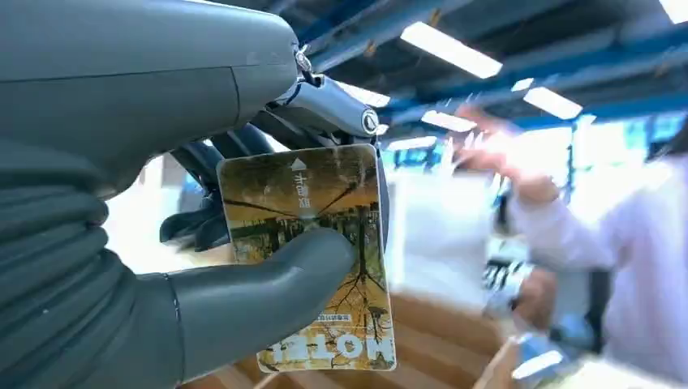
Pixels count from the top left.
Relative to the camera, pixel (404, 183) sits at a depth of 20.7 inches.
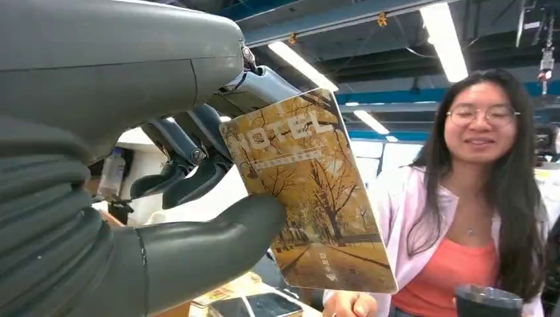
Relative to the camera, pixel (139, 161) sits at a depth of 37.0 inches.
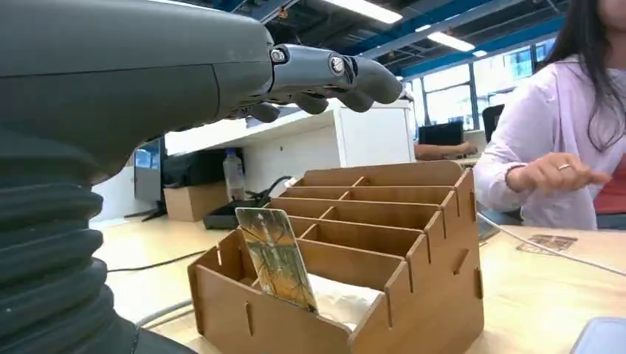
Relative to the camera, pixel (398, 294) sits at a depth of 6.4 inches.
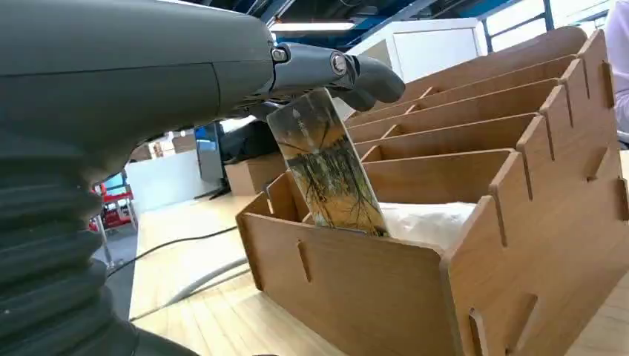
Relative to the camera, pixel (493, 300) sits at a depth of 3.9 inches.
